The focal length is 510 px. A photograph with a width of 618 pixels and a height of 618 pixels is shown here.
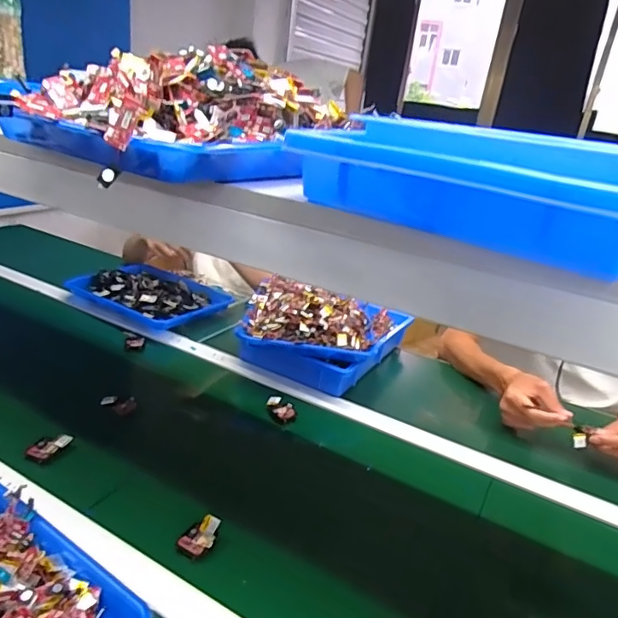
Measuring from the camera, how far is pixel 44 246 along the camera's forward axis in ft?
5.39

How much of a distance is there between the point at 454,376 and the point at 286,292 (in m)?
0.38

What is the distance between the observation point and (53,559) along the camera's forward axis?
50.3cm

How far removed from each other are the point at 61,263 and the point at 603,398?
5.262 feet

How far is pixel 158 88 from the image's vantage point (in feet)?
1.18

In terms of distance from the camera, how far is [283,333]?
884 millimetres

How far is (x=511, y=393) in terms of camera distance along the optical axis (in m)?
0.83

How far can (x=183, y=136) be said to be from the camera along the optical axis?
0.34 m

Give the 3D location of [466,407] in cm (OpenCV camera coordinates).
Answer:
(27.7, 17.4, 90.5)

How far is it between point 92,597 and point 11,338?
1.16m

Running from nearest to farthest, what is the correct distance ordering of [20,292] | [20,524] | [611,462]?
[20,524]
[611,462]
[20,292]

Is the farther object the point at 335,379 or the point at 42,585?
the point at 335,379

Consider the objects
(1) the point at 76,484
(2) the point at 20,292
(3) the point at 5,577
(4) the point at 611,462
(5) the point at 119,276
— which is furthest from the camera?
(2) the point at 20,292

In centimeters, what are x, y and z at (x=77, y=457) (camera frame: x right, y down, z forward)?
(-31.7, 20.2, 68.7)

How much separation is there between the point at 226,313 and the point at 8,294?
60.9 centimetres

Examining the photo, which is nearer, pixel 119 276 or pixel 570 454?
pixel 570 454

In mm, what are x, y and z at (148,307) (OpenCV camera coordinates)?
(-337, -2, 1070)

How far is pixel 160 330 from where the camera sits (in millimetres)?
1014

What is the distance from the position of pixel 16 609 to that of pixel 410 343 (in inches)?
88.62

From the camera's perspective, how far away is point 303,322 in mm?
902

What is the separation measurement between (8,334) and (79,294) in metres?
0.48

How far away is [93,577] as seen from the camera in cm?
49.6
